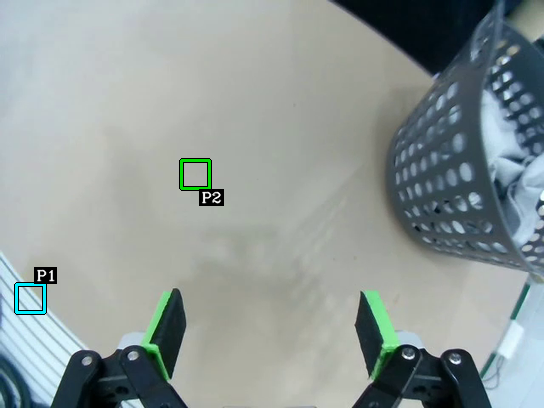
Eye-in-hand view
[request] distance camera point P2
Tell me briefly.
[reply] 13.4 inches or so.
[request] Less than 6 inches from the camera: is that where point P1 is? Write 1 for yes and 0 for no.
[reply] 0
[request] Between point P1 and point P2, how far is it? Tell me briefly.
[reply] Just about 10.8 inches.
